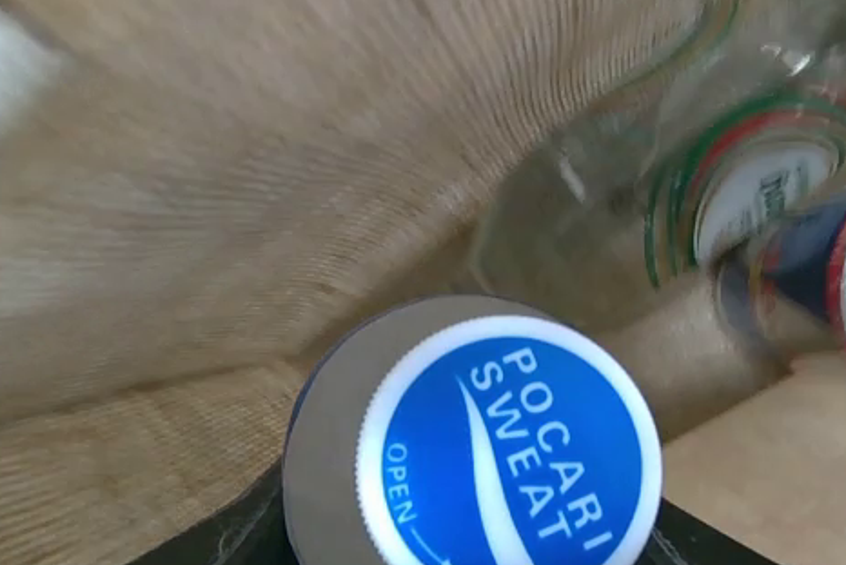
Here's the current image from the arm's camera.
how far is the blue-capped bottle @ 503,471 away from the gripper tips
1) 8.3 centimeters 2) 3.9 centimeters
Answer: 1
